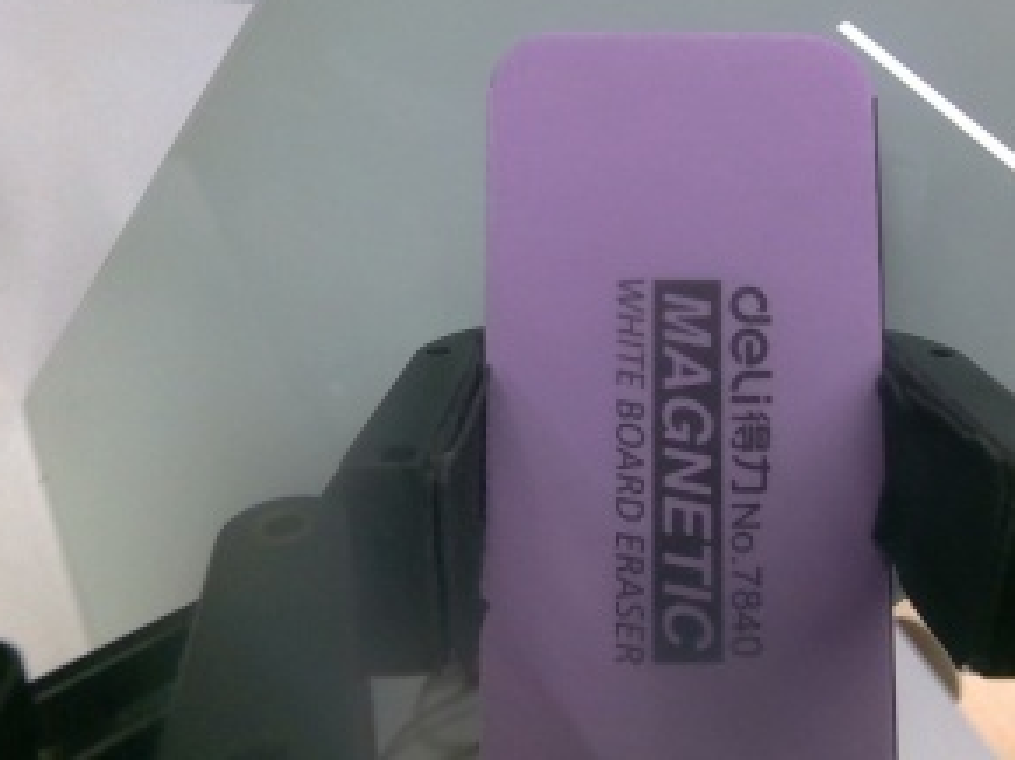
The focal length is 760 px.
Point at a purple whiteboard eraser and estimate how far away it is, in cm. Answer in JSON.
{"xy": [687, 579], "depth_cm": 7.9}
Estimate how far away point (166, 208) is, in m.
0.229
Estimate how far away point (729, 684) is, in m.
0.077
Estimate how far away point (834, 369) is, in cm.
8.2
